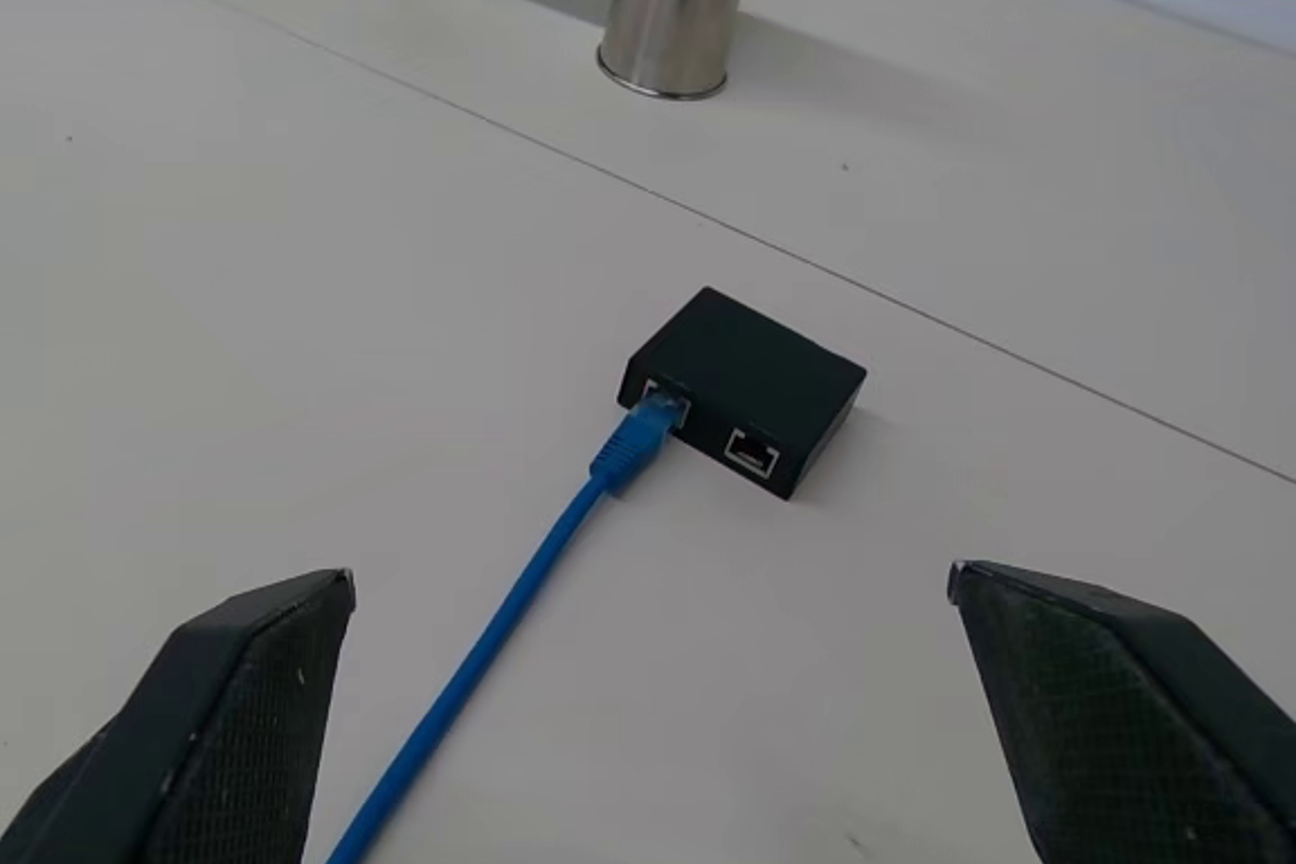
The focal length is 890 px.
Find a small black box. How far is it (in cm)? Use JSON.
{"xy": [768, 397], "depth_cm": 23.4}
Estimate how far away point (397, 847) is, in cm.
16.4
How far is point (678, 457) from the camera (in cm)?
24.1
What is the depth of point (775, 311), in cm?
29.0
